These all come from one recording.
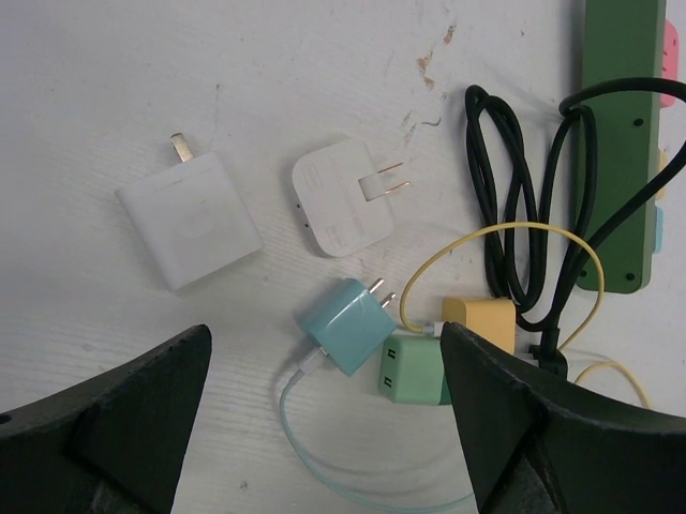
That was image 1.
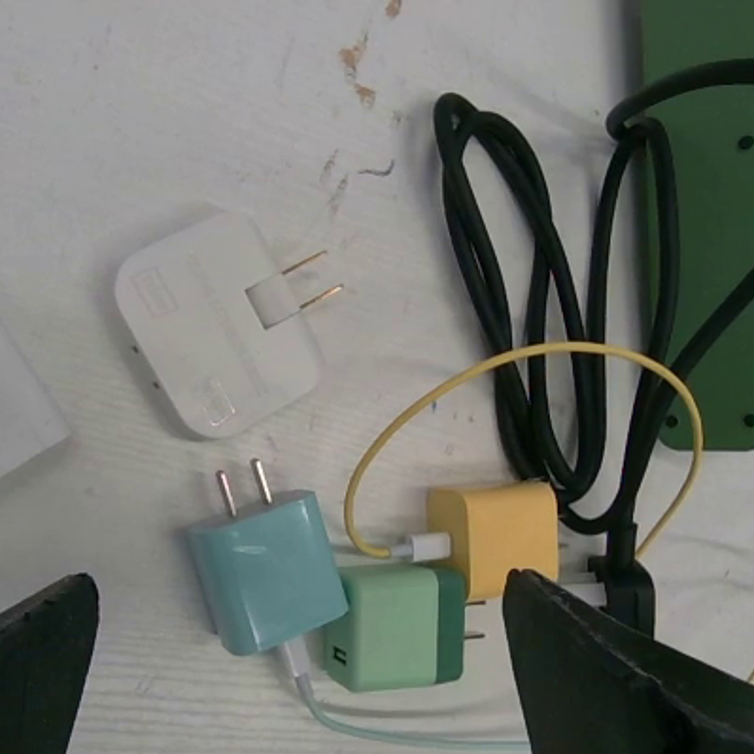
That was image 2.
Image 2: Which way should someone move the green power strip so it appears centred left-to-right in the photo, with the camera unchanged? left
